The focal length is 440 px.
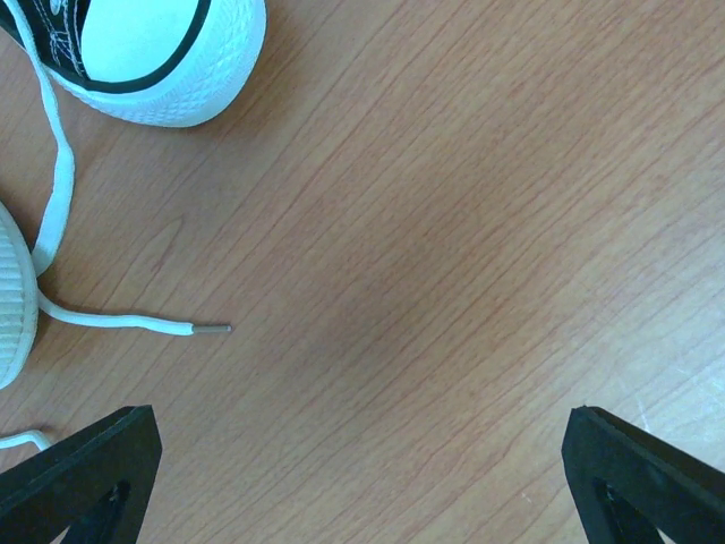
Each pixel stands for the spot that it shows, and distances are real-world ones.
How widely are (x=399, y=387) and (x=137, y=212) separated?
0.14 m

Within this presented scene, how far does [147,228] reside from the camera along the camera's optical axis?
20.5 centimetres

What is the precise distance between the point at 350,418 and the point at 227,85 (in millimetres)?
138

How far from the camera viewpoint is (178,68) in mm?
151

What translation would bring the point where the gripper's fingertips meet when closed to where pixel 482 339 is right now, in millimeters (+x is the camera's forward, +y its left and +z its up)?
(69, -45, 10)

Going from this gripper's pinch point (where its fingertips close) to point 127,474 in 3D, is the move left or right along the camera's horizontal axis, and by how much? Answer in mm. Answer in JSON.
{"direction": "left", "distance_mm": 45}

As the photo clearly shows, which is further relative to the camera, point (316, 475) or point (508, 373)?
point (316, 475)

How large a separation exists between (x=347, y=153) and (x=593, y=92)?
0.09m

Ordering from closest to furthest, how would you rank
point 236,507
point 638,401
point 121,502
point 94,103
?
1. point 121,502
2. point 638,401
3. point 94,103
4. point 236,507

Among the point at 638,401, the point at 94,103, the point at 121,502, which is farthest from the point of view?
the point at 94,103

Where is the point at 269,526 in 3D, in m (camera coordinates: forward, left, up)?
(0.200, 0.040, -0.114)

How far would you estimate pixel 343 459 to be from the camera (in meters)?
0.18

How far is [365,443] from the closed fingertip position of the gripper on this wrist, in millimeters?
94

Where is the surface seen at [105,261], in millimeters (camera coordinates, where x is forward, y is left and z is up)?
(214, 123, 6)

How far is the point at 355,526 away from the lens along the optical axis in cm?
18.7

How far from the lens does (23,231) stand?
228mm

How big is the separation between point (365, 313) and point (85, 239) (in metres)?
0.15

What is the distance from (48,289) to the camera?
0.744 feet

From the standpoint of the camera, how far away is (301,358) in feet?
0.61

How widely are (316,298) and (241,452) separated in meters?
0.08

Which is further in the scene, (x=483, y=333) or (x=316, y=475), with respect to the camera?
(x=316, y=475)

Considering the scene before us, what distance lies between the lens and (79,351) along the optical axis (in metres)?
0.22

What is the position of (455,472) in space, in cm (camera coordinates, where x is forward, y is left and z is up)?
(17.2, -3.8, -7.7)

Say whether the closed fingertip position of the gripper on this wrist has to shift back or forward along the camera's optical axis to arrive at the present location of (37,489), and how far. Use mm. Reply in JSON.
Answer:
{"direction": "back", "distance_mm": 33}

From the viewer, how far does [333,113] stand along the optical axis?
0.17m

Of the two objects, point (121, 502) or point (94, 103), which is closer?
point (121, 502)

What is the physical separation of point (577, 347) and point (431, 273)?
2.26 inches
